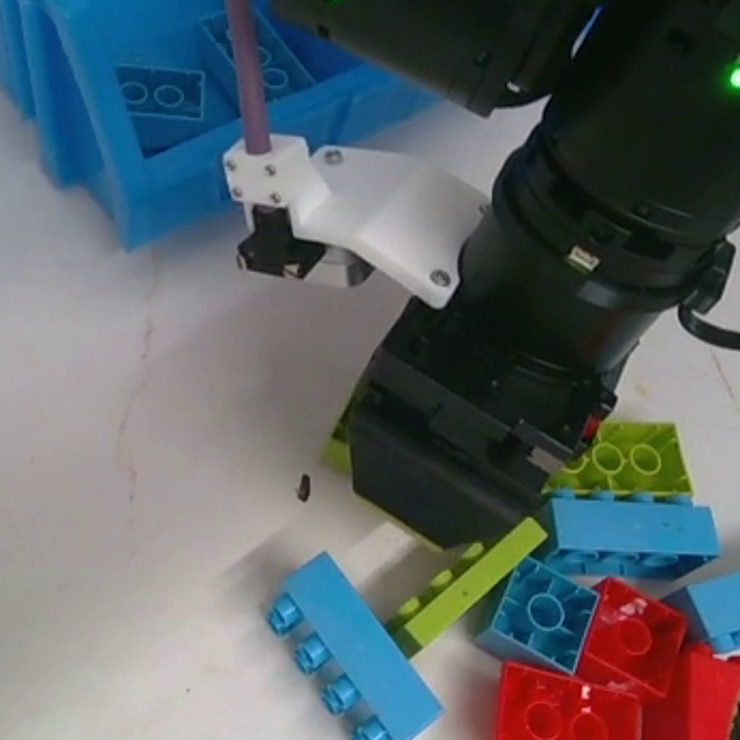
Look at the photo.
- Would turning the camera left reduce the error in centring the light blue brick located at (542, 612)?
- no
- Which side should I shove the light blue brick located at (542, 612) from, right or left, so it slides out of the frame across the closer side edge?
- left
